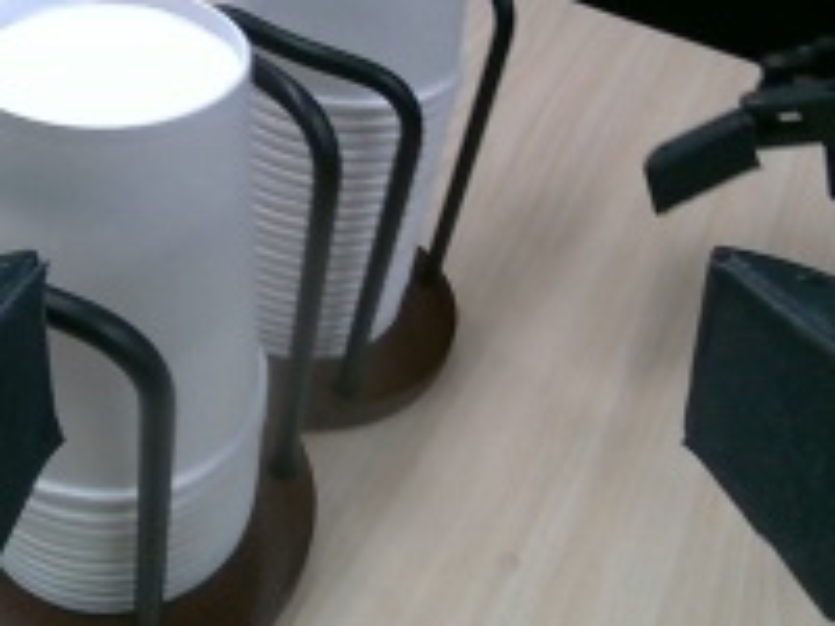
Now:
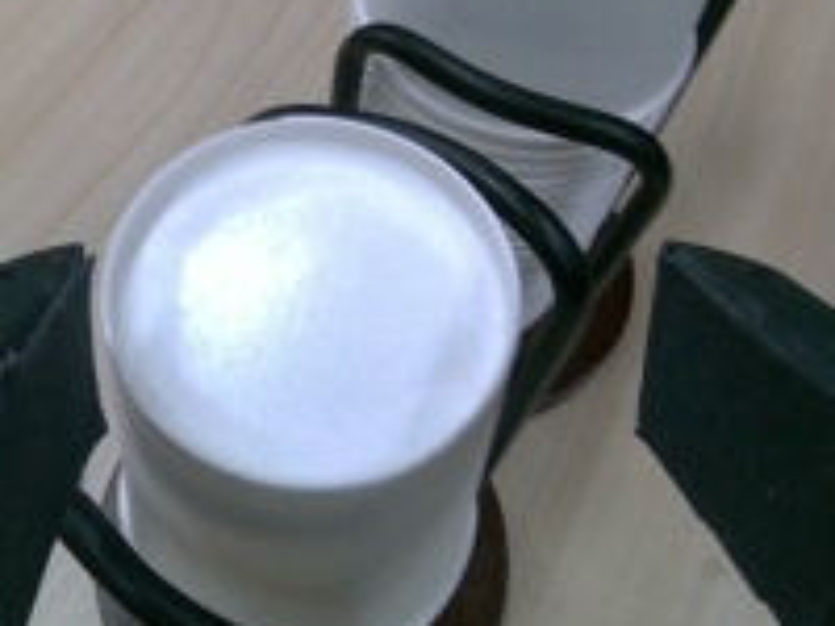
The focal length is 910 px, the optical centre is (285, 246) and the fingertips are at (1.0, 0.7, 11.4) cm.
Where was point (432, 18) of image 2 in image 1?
[255, 3]
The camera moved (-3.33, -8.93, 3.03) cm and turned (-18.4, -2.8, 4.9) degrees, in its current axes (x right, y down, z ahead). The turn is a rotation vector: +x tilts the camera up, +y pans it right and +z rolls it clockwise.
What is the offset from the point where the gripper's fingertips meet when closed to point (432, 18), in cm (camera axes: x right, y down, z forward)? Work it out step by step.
Same point in image 1: (255, 3)
Lens distortion: small
With the camera's turn undone = (255, 3) rotated by (18.4, 2.8, -4.9) degrees = (261, -350)
Shift in y = -350 - 18 = -368 px
Pixels from centre = -350 - 246 = -596 px
Depth = (focal length × move down - pixels from centre × move ahead) / shift = (910 × (-8.93) - (-596) × 3.03) / (-368) = (-8126.3 - (-1805.88)) / (-368) = -6320.42 / (-368) = 17.2 cm
Right of the camera = (x - centre x) × depth / focal length = (432 - 285) × 17.2 / 910 = 2.8 cm
Down from the camera = (y - centre y) × depth / focal length = (18 - 246) × 17.2 / 910 = -4.3 cm
From the fingertips = (right, down, depth) - fingertips = (2.8, -4.3, 17.2) - (1.0, 0.7, 11.4) = (1.8, -5.0, 5.8) cm
Between the fingers? no
